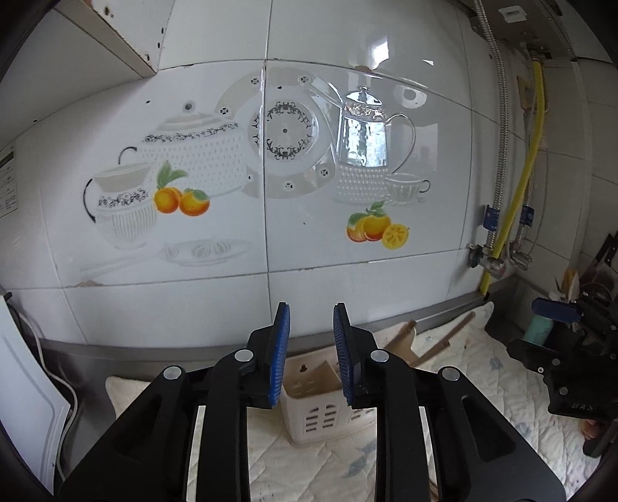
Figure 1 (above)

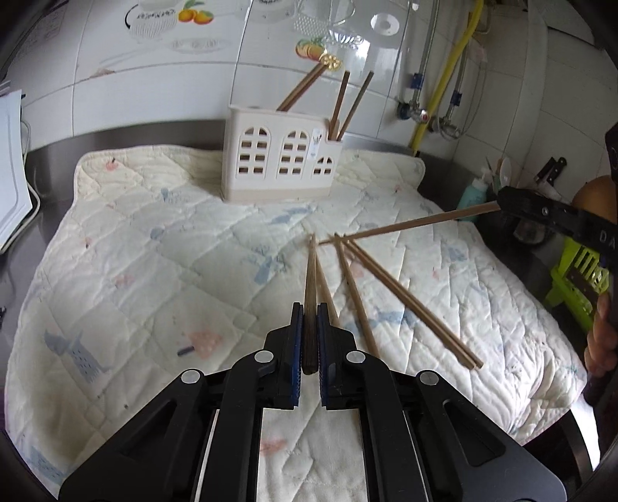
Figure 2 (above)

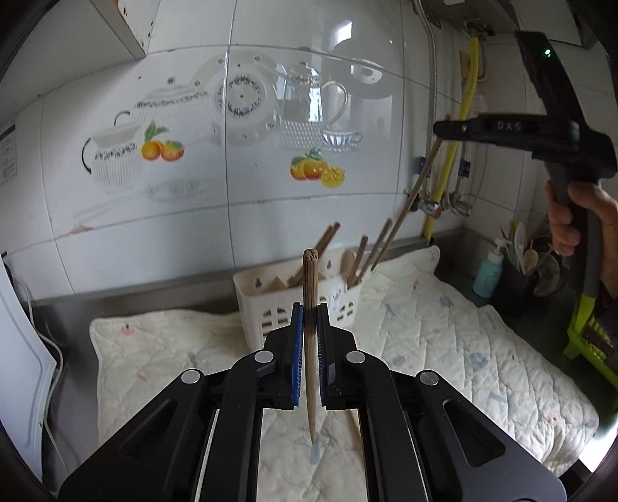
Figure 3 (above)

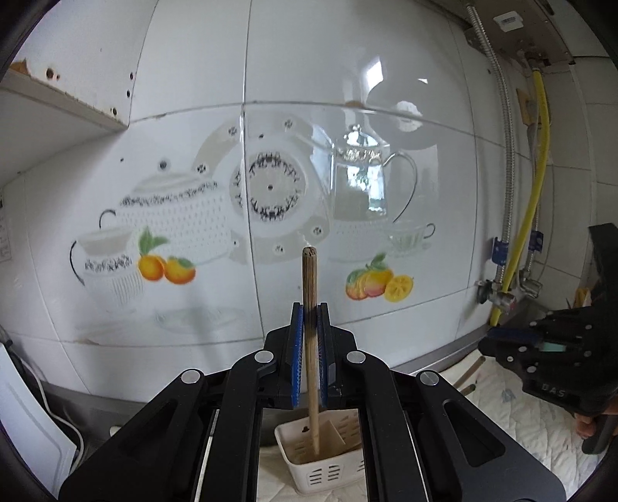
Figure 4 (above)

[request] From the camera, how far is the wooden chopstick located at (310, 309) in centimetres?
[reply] 12.3 centimetres
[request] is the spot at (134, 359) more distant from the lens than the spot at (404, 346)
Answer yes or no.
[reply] no
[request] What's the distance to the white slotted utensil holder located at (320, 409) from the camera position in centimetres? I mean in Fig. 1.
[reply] 21.8 centimetres
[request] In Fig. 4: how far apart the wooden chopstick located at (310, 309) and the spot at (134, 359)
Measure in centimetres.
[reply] 26.8 centimetres
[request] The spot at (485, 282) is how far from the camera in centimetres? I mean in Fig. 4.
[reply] 34.5 centimetres
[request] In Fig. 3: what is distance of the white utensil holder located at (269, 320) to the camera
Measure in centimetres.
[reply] 29.9 centimetres
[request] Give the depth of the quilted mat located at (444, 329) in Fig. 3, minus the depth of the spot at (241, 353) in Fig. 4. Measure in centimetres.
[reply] 15.2 centimetres
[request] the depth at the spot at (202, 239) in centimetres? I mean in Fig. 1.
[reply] 24.7 centimetres
